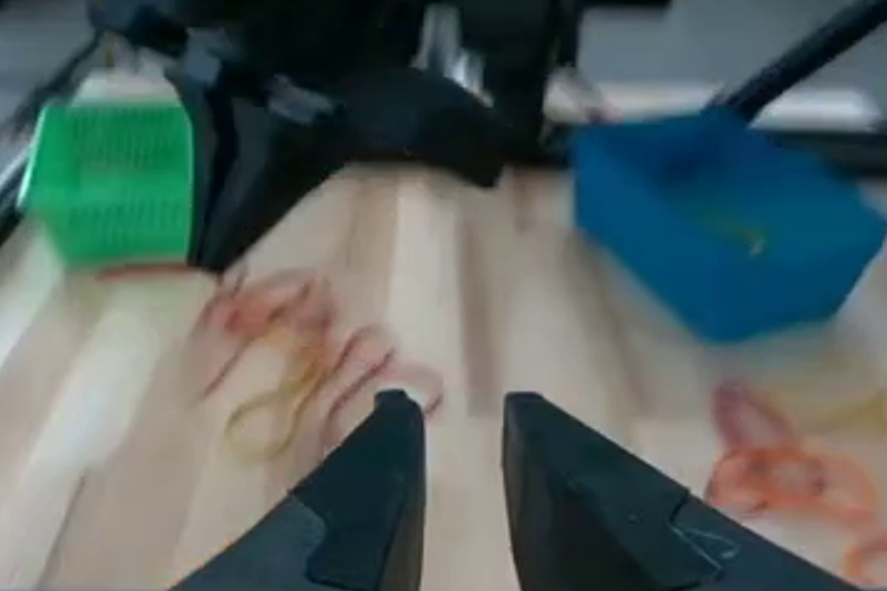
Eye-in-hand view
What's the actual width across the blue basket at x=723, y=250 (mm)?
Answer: 202 mm or so.
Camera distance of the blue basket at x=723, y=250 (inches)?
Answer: About 17.3 in from the camera.
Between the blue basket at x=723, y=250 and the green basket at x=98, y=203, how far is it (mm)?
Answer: roughly 373 mm
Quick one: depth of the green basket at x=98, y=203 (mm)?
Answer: Close to 507 mm.
